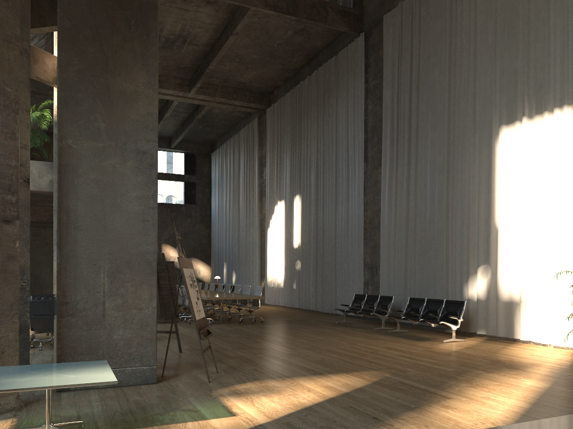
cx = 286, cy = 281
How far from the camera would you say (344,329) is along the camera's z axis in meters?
12.2

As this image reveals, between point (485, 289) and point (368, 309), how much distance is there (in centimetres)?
328

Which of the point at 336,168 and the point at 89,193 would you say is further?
the point at 336,168

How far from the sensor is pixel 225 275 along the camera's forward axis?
88.7 feet

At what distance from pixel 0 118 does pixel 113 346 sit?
8.59 ft

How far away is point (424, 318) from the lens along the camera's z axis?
10.9 metres

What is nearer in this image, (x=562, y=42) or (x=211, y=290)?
(x=562, y=42)

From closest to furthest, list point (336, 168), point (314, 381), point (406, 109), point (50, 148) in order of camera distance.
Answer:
point (314, 381) < point (406, 109) < point (336, 168) < point (50, 148)

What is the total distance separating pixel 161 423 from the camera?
4334mm

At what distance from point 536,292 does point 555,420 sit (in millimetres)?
6754

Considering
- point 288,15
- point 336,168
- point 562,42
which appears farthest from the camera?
point 336,168

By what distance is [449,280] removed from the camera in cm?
1145

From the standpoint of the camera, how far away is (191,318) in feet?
49.4

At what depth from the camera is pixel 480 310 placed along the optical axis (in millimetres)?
10624

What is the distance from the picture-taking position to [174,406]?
491 centimetres

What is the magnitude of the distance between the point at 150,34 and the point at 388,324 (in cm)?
983

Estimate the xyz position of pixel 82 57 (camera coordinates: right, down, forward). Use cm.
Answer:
(-229, -251, 552)

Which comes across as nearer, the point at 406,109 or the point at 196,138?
the point at 406,109

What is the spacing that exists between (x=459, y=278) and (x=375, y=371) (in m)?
5.37

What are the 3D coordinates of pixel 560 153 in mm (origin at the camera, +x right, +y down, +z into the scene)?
(5001, -2333, 8979)

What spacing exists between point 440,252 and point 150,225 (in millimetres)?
7978

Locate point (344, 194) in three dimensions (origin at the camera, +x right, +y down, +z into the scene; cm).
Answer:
(185, -276, 1573)

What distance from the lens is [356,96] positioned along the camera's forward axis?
1516 cm
